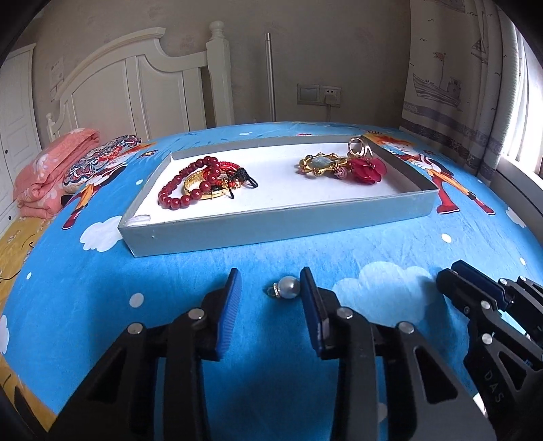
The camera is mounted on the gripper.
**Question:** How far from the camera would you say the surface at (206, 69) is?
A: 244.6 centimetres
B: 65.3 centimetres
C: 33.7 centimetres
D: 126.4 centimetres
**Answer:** B: 65.3 centimetres

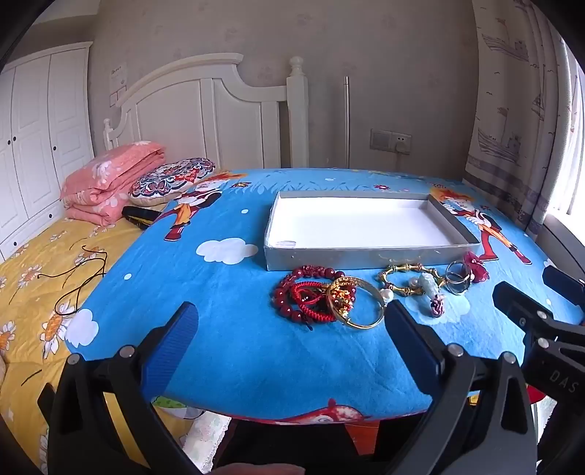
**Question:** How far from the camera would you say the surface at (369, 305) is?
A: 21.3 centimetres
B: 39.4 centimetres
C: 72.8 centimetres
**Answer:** A: 21.3 centimetres

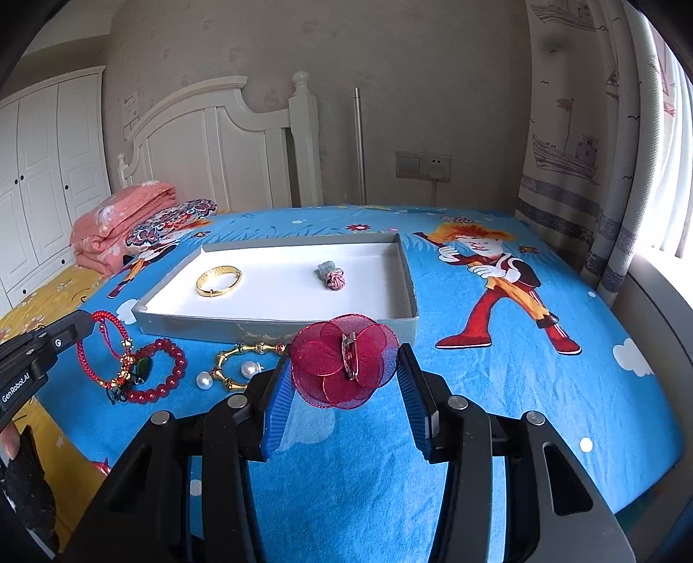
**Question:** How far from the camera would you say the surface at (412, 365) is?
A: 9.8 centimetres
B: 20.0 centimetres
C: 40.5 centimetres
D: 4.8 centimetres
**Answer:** A: 9.8 centimetres

